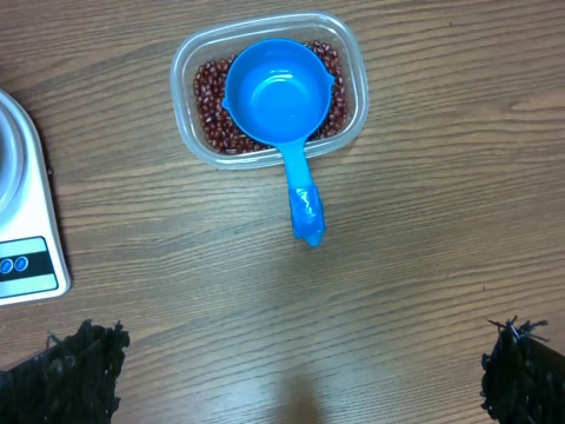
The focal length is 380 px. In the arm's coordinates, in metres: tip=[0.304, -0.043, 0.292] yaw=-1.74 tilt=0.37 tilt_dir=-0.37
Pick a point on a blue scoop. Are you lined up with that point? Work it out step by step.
Blue scoop: at (279, 80)
Going straight down, the gripper lands at: (288, 225)
Gap right in the image ~ -0.008 m
Gap up in the image ~ 0.138 m
Image right, in the arm's axes = (cos(yaw), sin(yaw)) = (cos(-1.74), sin(-1.74)) = (-0.168, -0.986)
Image up, in the arm's axes = (-sin(yaw), cos(yaw)) = (0.986, -0.168)
Move = gap right * image right + gap up * image up = -0.008 * (-0.168, -0.986) + 0.138 * (0.986, -0.168) = (0.137, -0.015) m
Target = tip + move = (0.304, -0.043) + (0.137, -0.015) = (0.441, -0.058) m
Length of the move = sqrt(0.137**2 + (-0.015)**2) = 0.138 m
Lined up (within 0.02 m)? 0.138 >= 0.02, so no
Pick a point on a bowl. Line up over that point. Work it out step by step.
Bowl: at (221, 41)
Going straight down, the gripper lands at: (288, 225)
Gap right in the image ~ -0.056 m
Gap up in the image ~ 0.162 m
Image right, in the arm's axes = (cos(yaw), sin(yaw)) = (cos(-1.74), sin(-1.74)) = (-0.168, -0.986)
Image up, in the arm's axes = (-sin(yaw), cos(yaw)) = (0.986, -0.168)
Move = gap right * image right + gap up * image up = -0.056 * (-0.168, -0.986) + 0.162 * (0.986, -0.168) = (0.169, 0.028) m
Target = tip + move = (0.304, -0.043) + (0.169, 0.028) = (0.473, -0.015) m
Length of the move = sqrt(0.169**2 + 0.028**2) = 0.171 m
Already lined up (within 0.02 m)? 0.171 >= 0.02, so no
